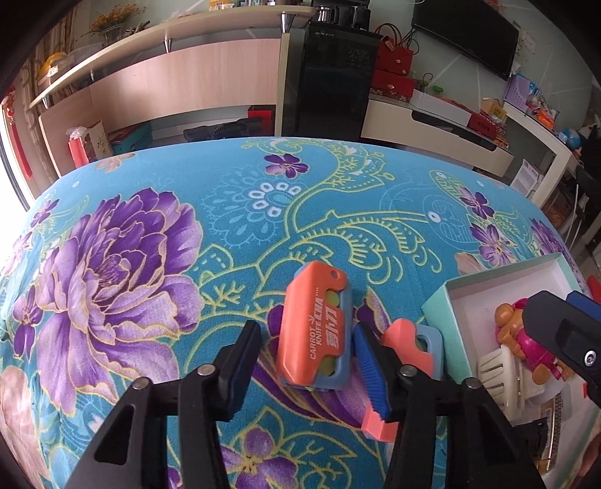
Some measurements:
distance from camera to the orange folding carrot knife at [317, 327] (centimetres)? around 11.1 centimetres
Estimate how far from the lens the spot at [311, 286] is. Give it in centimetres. around 12.1 centimetres
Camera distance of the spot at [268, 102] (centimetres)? around 101.3 centimetres
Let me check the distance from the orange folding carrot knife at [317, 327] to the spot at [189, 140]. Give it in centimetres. around 117.5 centimetres
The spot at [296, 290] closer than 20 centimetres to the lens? yes
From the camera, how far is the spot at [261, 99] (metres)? around 0.988 metres
